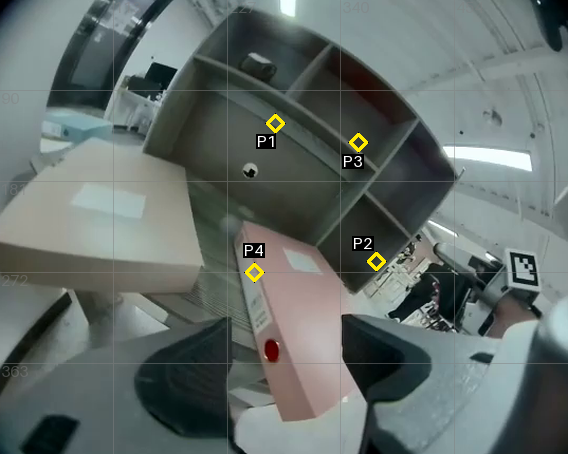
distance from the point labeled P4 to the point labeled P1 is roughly 47 cm
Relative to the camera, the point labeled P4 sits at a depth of 22 cm.
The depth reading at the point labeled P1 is 47 cm.
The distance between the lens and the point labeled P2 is 54 cm.
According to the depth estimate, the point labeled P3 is 49 cm from the camera.
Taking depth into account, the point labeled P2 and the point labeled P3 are 43 cm apart.
